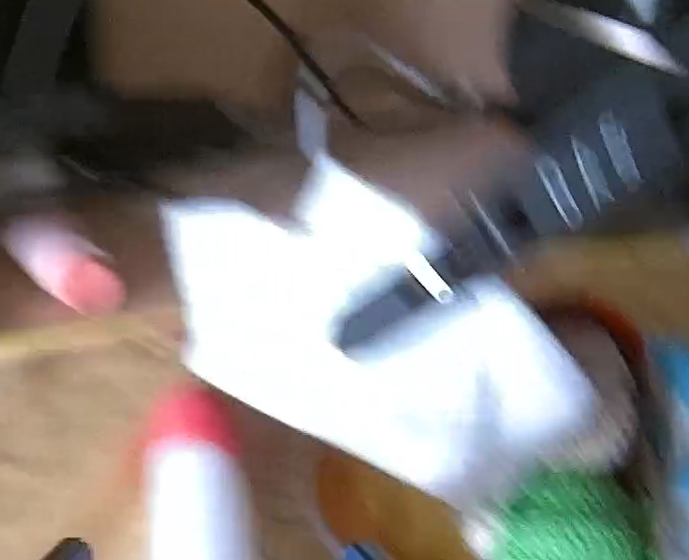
Weighing point [637, 276] against point [167, 285] for camera distance, the nearer is point [167, 285].
Weighing point [534, 230] against point [287, 538] for camera distance, the nearer is point [534, 230].
Weighing point [619, 526] against point [399, 513] for camera distance, the nearer is point [619, 526].
Measured point to point, point [637, 276] and point [399, 513] are 251 millimetres apart.
Point [644, 484] sits 227 millimetres from the camera.
